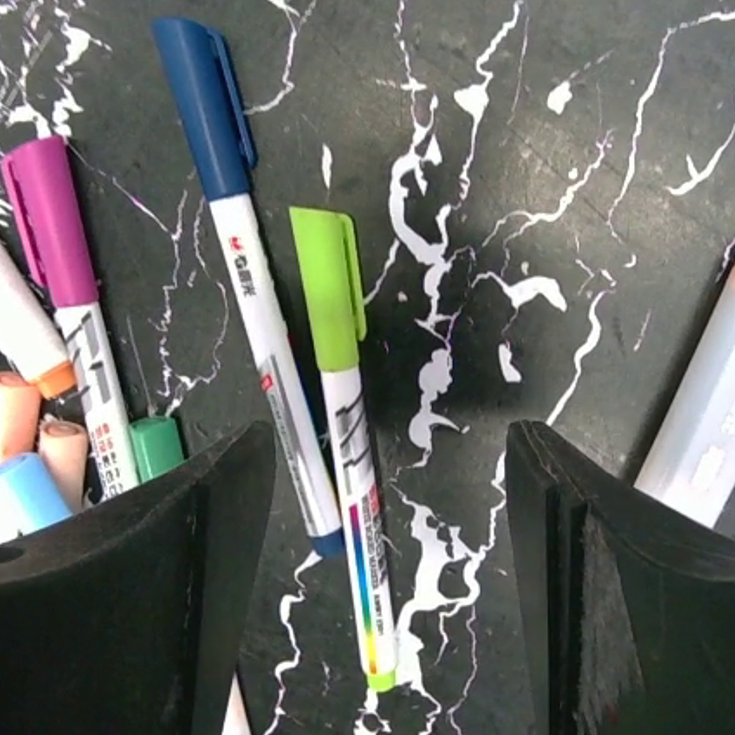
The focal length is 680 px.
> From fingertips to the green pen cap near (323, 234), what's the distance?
0.051 metres.
